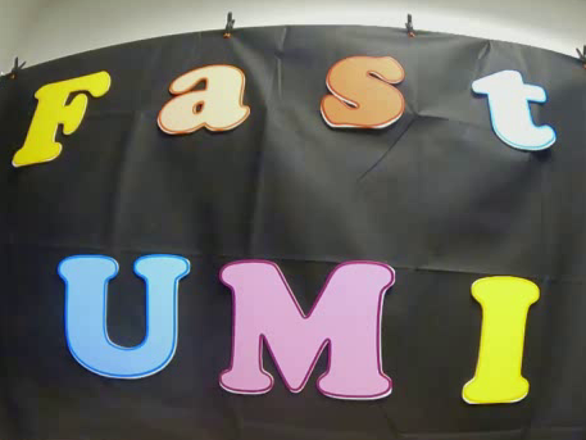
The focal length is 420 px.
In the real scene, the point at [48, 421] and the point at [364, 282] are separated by 0.90 m, point to point.
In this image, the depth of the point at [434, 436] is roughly 0.73 m.
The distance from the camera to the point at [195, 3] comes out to 1.25 m.
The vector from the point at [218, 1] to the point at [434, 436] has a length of 1.61 m.
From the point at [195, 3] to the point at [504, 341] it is 1.52 m.
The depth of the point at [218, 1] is 1.25 m.
